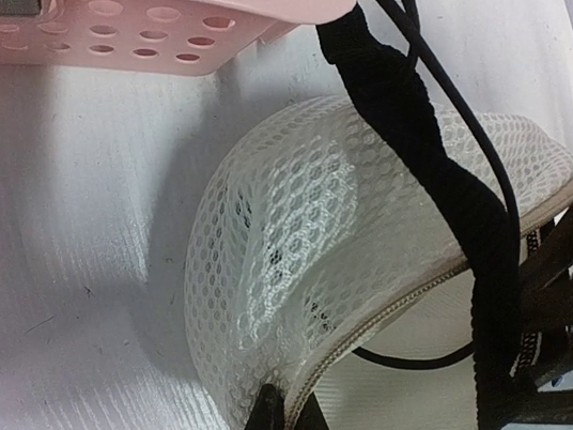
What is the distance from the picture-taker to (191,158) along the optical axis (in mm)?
137

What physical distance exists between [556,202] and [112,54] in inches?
5.68

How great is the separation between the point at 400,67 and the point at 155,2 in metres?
0.06

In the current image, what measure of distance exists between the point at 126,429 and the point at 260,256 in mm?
103

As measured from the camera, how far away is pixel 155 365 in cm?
13.0

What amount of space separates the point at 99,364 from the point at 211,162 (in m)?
0.09

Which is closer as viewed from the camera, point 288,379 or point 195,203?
point 288,379

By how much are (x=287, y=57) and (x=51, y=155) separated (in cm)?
10.8

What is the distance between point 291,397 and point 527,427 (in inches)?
16.94

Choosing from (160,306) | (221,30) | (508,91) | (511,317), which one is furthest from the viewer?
(508,91)

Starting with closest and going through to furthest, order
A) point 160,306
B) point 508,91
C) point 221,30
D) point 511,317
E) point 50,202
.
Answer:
1. point 511,317
2. point 221,30
3. point 50,202
4. point 160,306
5. point 508,91

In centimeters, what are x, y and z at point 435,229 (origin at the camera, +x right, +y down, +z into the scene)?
(3.4, 0.3, 7.8)

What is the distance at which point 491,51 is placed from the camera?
0.25 meters

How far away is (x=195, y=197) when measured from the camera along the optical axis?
0.14 m

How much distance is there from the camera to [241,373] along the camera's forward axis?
0.09 meters

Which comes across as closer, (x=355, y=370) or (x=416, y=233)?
(x=416, y=233)

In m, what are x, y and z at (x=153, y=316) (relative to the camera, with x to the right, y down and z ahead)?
(-0.051, 0.039, 0.130)

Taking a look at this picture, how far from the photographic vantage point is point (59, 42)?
87 mm

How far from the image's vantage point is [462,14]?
0.23 m

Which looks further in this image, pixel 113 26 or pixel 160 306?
pixel 160 306

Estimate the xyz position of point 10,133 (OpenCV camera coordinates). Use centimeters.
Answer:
(-9.9, -2.9, 10.2)

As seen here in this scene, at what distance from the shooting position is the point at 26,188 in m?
0.11

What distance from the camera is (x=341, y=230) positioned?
0.09 m
